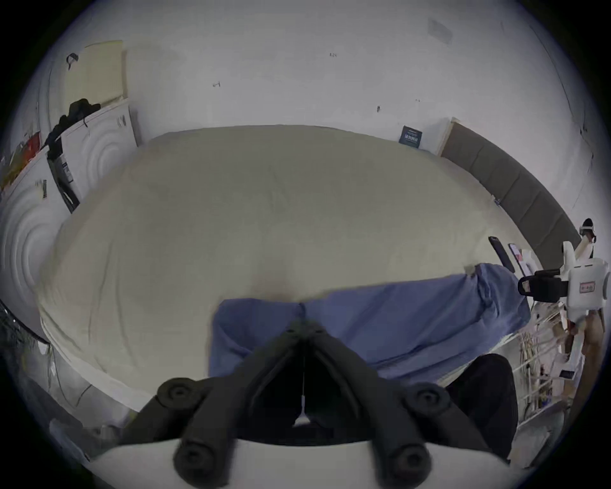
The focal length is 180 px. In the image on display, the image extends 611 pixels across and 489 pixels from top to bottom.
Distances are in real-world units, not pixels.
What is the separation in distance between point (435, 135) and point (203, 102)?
157.7cm

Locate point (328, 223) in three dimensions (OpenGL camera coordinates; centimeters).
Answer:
(4.2, 4.0, -33.1)

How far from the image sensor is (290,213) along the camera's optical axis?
1.106ft

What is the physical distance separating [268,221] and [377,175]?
38.2 cm

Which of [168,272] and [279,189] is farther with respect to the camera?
[279,189]

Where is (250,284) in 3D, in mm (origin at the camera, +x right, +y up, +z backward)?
(-77, -54, -241)

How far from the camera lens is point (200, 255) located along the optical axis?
25.8 cm

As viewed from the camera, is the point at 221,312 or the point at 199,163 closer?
the point at 221,312

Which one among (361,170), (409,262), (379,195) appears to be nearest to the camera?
(409,262)

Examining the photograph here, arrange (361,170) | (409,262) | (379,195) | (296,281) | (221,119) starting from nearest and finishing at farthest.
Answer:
(296,281), (409,262), (379,195), (361,170), (221,119)

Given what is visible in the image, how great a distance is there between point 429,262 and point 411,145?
46.21 inches

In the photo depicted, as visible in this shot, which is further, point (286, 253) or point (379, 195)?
point (379, 195)

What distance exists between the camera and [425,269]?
28.9cm

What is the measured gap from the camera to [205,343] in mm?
181

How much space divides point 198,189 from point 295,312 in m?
0.356

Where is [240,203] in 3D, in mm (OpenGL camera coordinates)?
(-131, 84, -341)

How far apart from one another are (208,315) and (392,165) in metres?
0.716

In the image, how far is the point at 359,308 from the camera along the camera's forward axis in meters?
0.220

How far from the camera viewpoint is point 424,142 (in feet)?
3.288

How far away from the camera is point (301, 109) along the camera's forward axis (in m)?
0.850

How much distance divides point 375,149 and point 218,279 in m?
0.825

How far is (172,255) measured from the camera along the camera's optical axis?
0.820ft

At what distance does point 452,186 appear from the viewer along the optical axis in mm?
588
